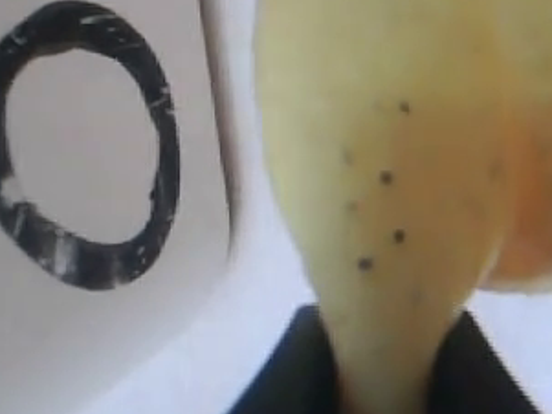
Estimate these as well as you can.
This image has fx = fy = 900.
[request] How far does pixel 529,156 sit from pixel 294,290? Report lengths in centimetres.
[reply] About 14.5 centimetres.
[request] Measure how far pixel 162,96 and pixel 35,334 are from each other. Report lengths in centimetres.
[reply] About 6.2 centimetres.
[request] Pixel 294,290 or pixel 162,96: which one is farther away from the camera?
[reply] Pixel 294,290.
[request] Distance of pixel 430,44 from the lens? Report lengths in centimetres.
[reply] About 10.8 centimetres.
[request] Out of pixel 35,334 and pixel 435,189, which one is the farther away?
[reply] Pixel 35,334.
